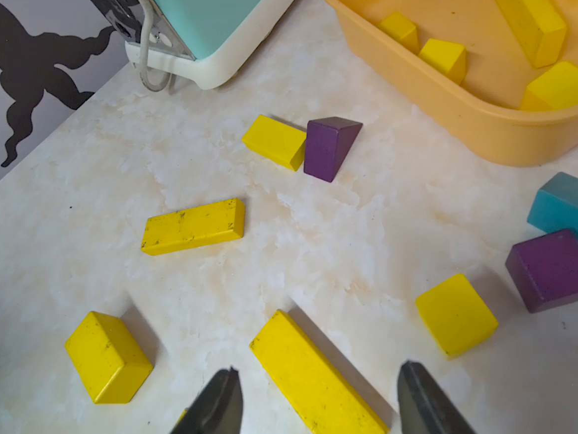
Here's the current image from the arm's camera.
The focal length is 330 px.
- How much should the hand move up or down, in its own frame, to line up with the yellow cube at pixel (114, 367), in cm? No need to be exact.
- 11 cm down
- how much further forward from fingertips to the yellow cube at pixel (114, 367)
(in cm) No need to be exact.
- 9 cm
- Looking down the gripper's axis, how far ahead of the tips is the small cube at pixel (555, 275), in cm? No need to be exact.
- 7 cm
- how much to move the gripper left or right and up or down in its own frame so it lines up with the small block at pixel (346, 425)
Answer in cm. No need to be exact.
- 1 cm to the right and 9 cm down
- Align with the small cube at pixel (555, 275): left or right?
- Right
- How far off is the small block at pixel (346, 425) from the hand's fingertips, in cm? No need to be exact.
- 11 cm
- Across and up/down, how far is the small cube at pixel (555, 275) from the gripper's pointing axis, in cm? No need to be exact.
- 12 cm to the right and 2 cm down
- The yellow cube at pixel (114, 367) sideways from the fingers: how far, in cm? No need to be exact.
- 14 cm to the left
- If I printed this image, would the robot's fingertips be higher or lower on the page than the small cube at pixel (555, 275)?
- Lower
